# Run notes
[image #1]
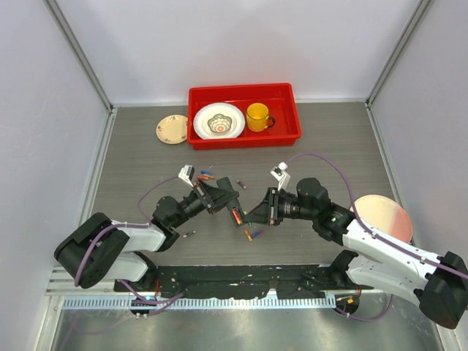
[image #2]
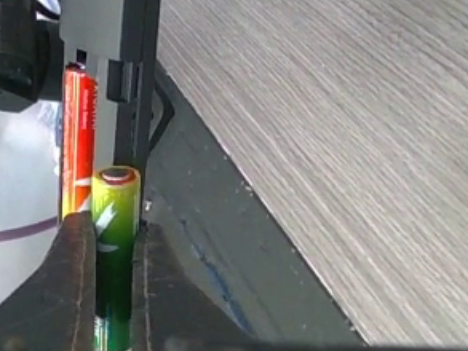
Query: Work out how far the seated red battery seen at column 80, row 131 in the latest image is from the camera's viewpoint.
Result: 14.6 cm.
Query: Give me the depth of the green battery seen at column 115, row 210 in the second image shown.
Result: 12.9 cm.
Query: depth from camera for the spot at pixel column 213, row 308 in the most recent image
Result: 9.1 cm.
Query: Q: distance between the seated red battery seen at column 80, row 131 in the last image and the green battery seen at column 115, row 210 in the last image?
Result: 2.7 cm.
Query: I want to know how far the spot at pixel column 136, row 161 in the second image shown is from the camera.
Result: 13.6 cm.
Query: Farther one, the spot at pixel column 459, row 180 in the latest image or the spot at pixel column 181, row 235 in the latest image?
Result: The spot at pixel column 181, row 235 in the latest image.
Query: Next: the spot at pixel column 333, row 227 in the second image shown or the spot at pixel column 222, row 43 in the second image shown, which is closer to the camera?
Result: The spot at pixel column 333, row 227 in the second image shown.
